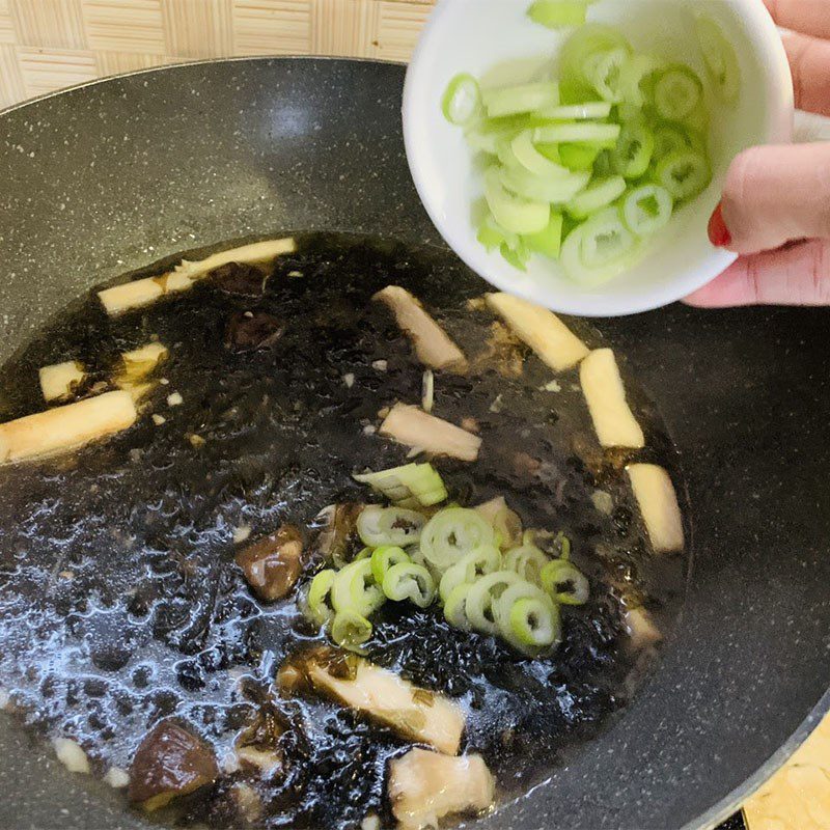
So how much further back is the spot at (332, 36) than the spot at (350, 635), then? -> 99 mm.
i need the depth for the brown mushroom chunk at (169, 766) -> 339 mm.
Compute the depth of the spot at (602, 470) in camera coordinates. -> 415 mm.
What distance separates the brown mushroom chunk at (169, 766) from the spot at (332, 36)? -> 266 mm.
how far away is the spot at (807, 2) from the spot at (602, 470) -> 155 mm.
